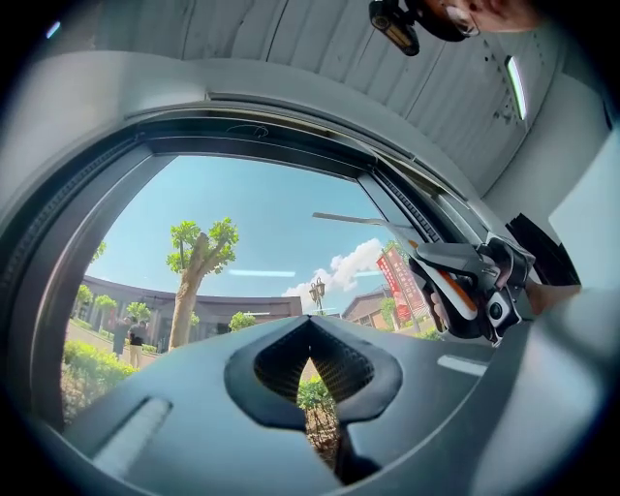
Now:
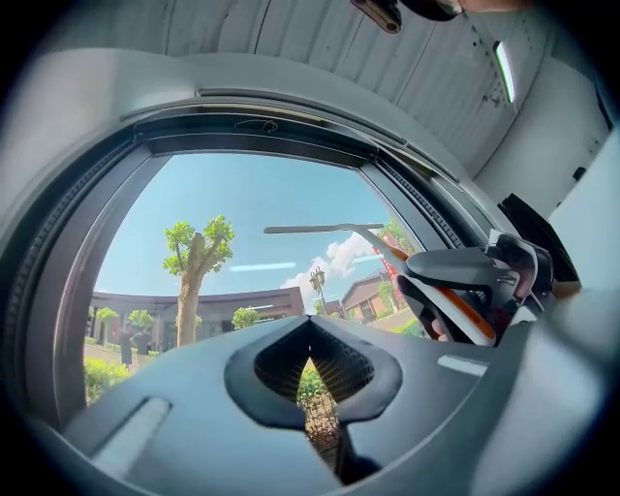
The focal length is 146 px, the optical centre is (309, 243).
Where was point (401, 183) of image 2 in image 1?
[399, 196]
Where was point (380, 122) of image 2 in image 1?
[388, 136]
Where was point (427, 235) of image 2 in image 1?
hidden
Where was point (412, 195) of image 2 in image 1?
[409, 209]
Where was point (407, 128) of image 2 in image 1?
[416, 143]
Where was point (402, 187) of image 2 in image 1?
[399, 200]
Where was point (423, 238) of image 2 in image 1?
hidden
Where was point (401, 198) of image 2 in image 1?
[398, 211]
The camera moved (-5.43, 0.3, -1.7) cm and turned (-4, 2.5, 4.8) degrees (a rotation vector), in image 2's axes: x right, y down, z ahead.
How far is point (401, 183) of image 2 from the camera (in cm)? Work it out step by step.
Same point in image 1: (399, 196)
Lens distortion: too large to triangulate
Depth ≈ 38.5 cm
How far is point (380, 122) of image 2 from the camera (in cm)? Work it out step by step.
Same point in image 1: (388, 136)
Lens distortion: too large to triangulate
Depth ≈ 97.6 cm
